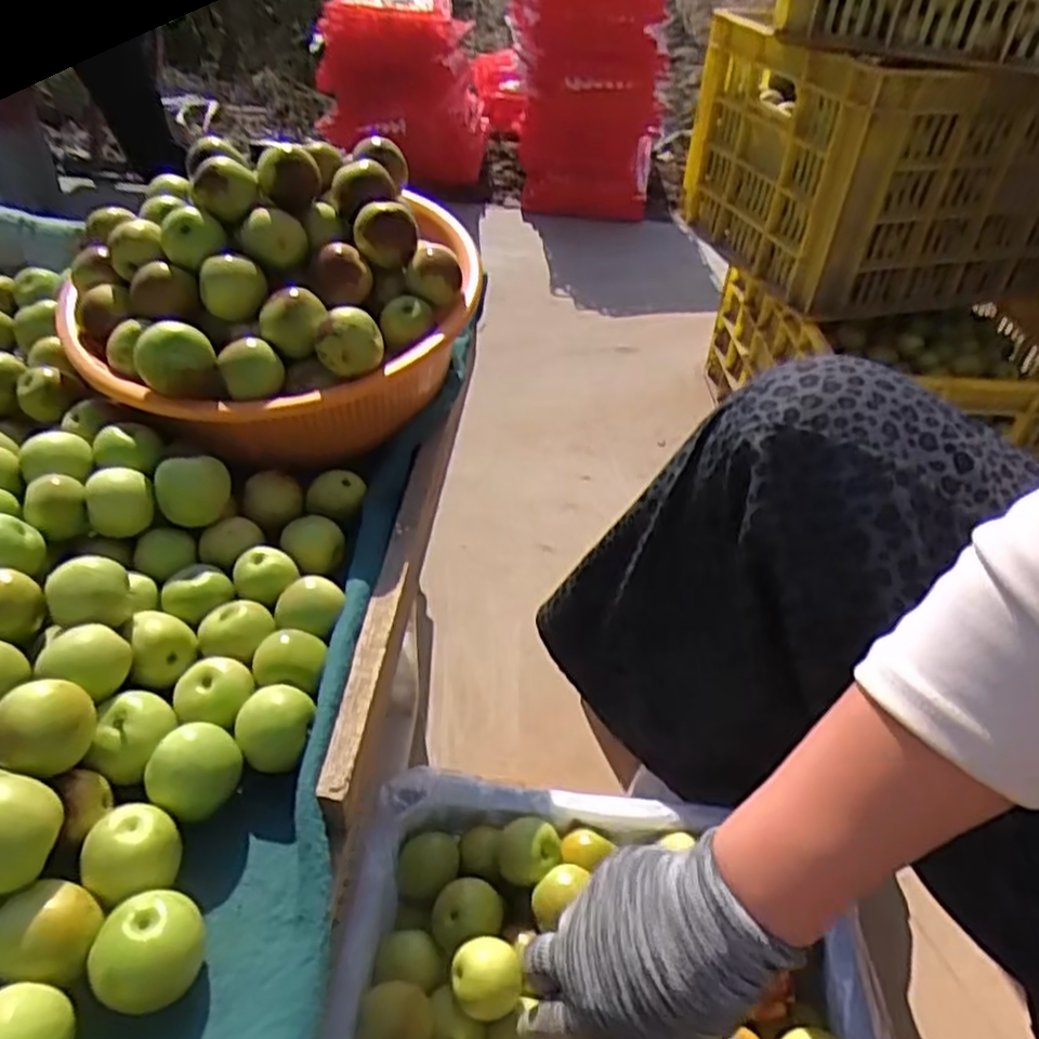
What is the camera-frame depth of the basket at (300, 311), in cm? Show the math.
Opposite edges: (56, 301), (482, 301)
True size across the view ~ 27.0 cm
Apparent size = 482 - 56 = 426 px
Focal length ~ 780 px
Depth = focal length * true size / apparent size = 780 * 27.0 / 426 = 49.4 cm
